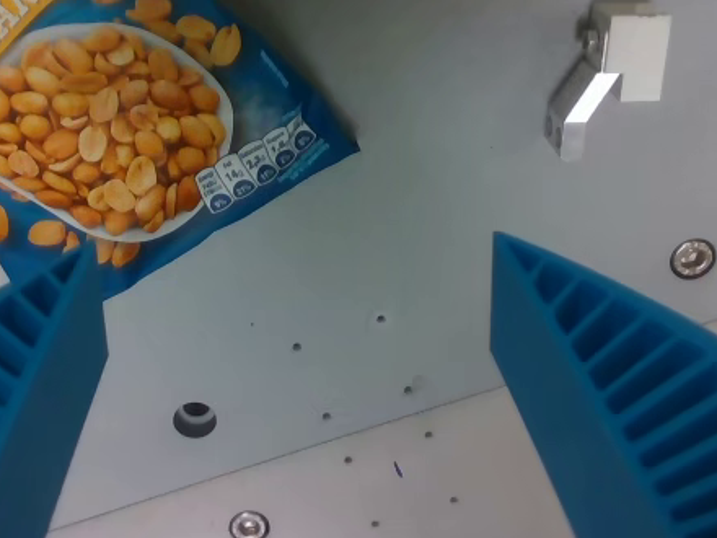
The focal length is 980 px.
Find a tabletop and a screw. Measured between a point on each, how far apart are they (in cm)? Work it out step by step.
Tabletop: at (461, 163), depth ≈ 37.1 cm
Screw: at (693, 260), depth ≈ 39.0 cm
Difference in the image plane ≈ 10.1 cm
Depth difference = 39.0 - 37.1 = 1.9 cm
Straight-line distance = √(difference in the image plane² + depth difference²) = √(10.1² + 1.9²) = 10.3 cm
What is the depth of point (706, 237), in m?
0.386
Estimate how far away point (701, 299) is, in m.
0.397
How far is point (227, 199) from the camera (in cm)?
34.7
